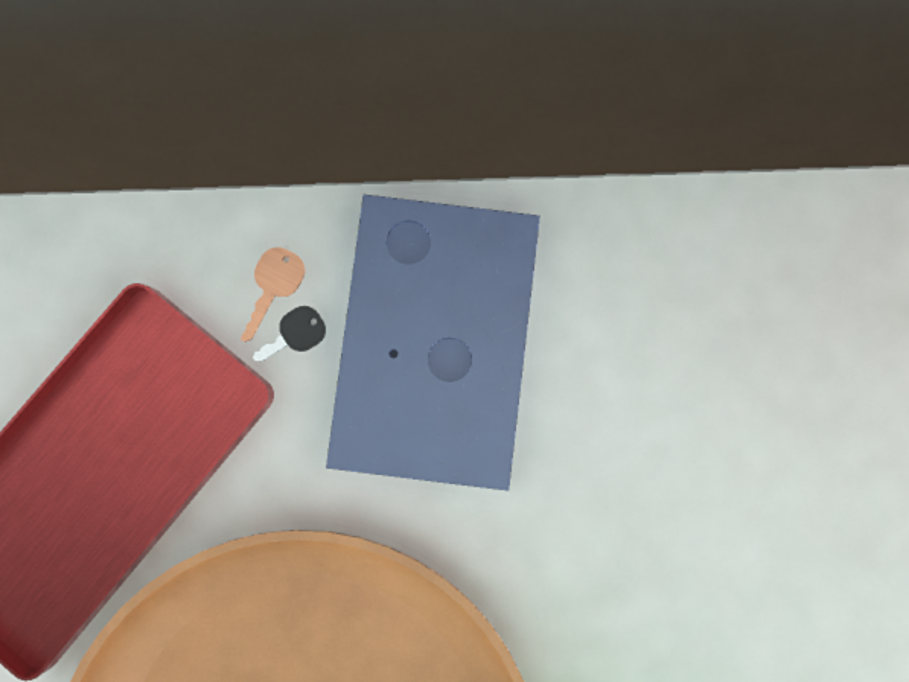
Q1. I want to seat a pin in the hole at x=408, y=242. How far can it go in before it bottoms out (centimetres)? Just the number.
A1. 0.5

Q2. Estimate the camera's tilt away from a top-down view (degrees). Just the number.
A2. 5

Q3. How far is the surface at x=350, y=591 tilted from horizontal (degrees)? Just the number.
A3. 0

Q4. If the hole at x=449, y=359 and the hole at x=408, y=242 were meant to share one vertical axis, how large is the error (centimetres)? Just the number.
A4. 7.0

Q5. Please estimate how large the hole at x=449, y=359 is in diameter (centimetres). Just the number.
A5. 2.5

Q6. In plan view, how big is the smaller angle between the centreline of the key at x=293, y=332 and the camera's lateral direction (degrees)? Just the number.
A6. 33

